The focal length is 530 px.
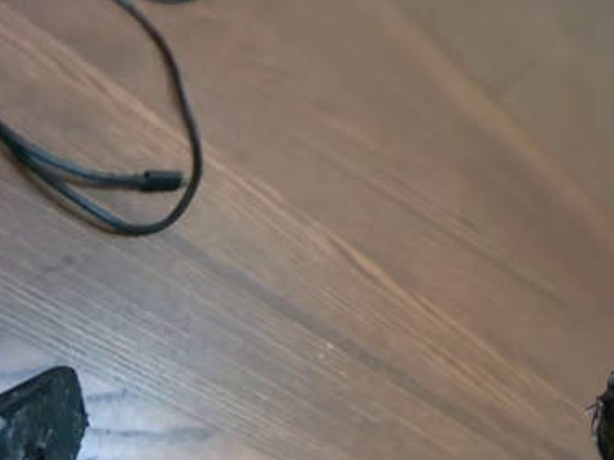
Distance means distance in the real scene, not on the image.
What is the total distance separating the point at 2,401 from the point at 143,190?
24.4cm

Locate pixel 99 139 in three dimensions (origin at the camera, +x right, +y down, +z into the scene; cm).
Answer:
(-11.8, -5.1, 31.1)

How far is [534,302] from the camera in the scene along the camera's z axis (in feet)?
1.753

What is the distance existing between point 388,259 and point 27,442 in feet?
1.163

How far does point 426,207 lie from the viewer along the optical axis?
1.590 ft

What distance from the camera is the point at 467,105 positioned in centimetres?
62.7

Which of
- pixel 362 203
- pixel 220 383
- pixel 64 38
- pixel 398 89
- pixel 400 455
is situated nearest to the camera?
pixel 220 383

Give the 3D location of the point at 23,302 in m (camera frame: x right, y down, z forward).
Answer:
(-0.129, 0.033, 0.255)

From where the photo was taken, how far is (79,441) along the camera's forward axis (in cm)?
10.1

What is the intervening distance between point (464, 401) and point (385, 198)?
0.175 metres

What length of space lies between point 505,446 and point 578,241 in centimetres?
35.8

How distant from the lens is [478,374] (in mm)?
432

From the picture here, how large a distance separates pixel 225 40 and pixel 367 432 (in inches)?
11.89

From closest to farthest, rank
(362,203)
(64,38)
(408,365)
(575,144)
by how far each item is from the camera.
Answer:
(64,38)
(408,365)
(362,203)
(575,144)

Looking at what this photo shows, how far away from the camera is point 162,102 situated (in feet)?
1.147

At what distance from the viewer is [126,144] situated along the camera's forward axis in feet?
1.054

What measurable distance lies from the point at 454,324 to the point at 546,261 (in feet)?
0.701

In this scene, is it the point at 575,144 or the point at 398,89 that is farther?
the point at 575,144

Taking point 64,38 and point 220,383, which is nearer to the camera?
point 220,383

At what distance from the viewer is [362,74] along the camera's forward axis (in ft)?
1.683

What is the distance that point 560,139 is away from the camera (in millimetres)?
721

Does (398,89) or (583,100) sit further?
(583,100)

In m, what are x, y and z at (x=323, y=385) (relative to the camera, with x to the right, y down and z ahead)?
(0.011, 0.097, 0.336)
